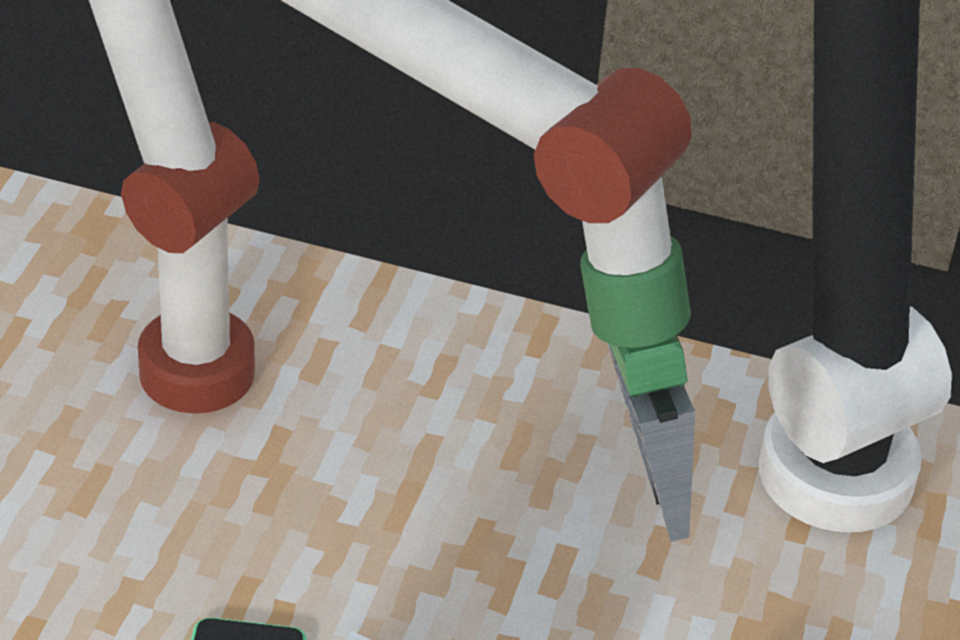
* **range offset the spot at pixel (805, 390) behind the spot at pixel (565, 207):** 0.23 meters.
* **farther target (the spot at pixel (249, 223), the spot at pixel (232, 527)):** The spot at pixel (249, 223).
* **distance from camera to the spot at pixel (326, 136):** 3.25 meters.
* **sensor-to-spot at pixel (457, 628) distance:** 1.43 meters.
* **the spot at pixel (690, 376) / the spot at pixel (232, 527) distance:** 0.36 meters.
* **camera-to-spot at pixel (690, 376) distance:** 1.61 meters.
